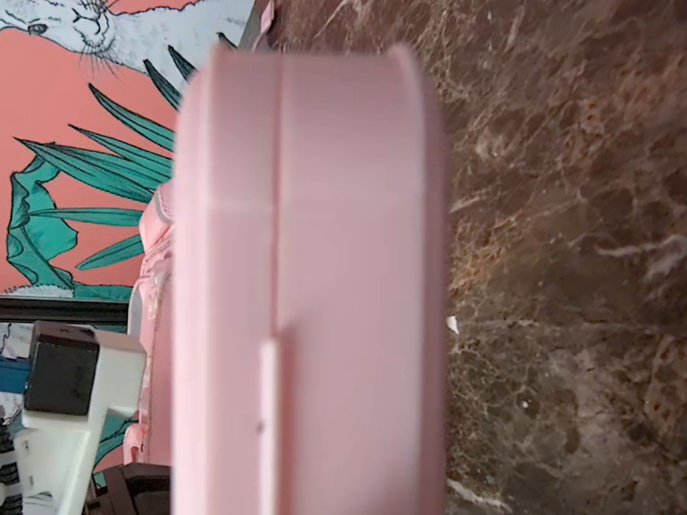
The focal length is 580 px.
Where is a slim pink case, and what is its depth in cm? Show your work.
Position in the image: (314, 149)
Edges: (171, 439), (443, 442)
Span in the image = √((443 - 171)² + (442 - 439)²) = 272 px
Physical span ≈ 2.7 cm
Depth = focal length · physical span / span in the image = 580 · 2.7 / 272 = 5.8 cm
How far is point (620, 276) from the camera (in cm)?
16.9
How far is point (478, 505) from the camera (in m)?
0.22
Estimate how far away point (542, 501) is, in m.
0.19
